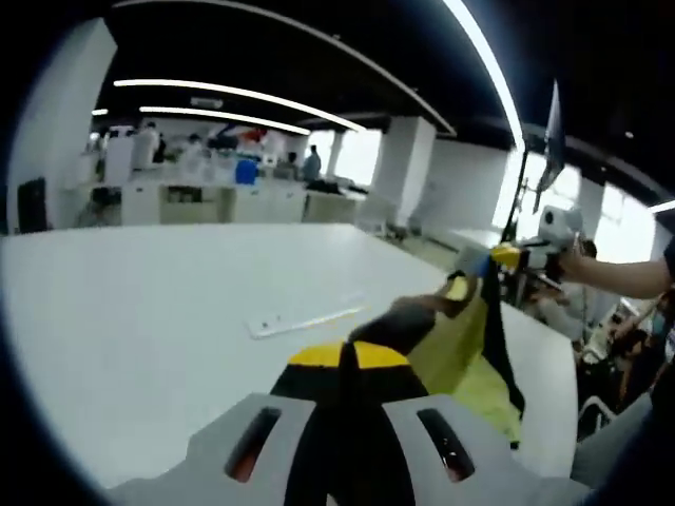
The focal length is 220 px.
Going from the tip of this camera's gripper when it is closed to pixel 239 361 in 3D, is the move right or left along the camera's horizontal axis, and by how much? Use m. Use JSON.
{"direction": "left", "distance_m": 0.144}

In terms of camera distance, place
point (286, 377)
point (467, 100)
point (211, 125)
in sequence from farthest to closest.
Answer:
point (211, 125)
point (467, 100)
point (286, 377)

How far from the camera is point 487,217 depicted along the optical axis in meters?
3.736

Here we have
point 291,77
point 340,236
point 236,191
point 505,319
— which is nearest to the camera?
point 505,319

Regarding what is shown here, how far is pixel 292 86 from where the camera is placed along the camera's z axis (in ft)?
11.844

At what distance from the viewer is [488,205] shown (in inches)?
145.90

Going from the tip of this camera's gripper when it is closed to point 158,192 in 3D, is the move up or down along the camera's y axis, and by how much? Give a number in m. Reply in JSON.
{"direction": "up", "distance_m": 0.537}

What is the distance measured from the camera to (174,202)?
10.909 ft

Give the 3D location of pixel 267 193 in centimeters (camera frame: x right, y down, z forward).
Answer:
(-78.9, -53.9, 210.1)

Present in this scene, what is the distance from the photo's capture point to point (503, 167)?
3.438 metres

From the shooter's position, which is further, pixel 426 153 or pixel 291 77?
pixel 426 153

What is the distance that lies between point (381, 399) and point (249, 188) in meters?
2.217

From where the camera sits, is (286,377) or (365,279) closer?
(286,377)

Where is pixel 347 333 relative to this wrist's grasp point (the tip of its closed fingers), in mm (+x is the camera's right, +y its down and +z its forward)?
(5, 102, 251)

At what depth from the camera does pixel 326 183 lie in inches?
105.04

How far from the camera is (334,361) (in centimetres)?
8.7

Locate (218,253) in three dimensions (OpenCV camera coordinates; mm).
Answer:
(-345, 17, 537)

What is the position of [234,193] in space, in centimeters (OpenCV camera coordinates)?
(-108.1, -52.2, 193.7)

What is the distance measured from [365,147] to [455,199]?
246.2 cm

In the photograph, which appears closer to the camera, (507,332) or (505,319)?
(507,332)

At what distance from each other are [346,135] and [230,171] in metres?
4.250

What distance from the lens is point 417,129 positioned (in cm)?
371.5

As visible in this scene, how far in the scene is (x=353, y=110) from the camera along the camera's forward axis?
4.384 metres

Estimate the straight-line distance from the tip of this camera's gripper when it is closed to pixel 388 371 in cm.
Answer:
4.9

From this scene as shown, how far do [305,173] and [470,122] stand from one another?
3.509 metres

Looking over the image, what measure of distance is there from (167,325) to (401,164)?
4.340 meters

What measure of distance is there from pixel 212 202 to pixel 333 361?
4700 mm
